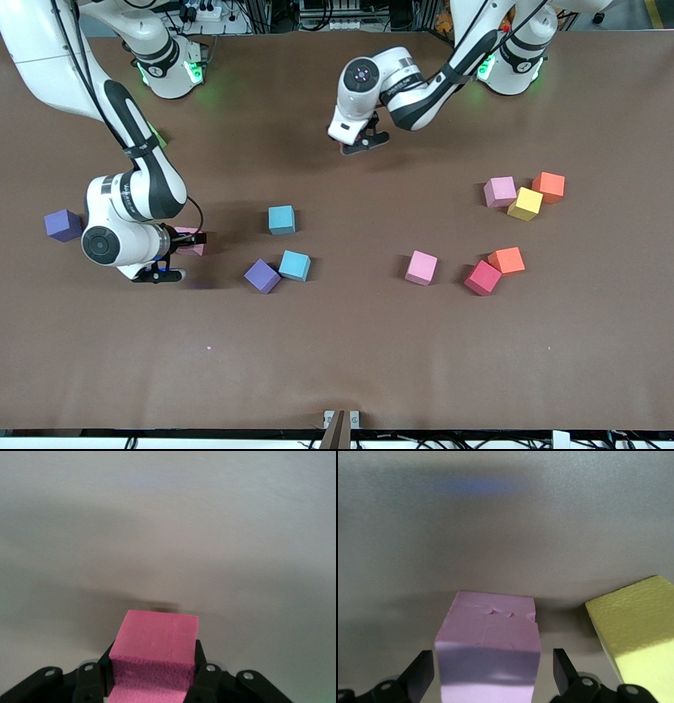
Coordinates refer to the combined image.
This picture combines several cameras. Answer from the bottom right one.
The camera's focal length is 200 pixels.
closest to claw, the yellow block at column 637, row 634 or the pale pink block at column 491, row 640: pale pink block
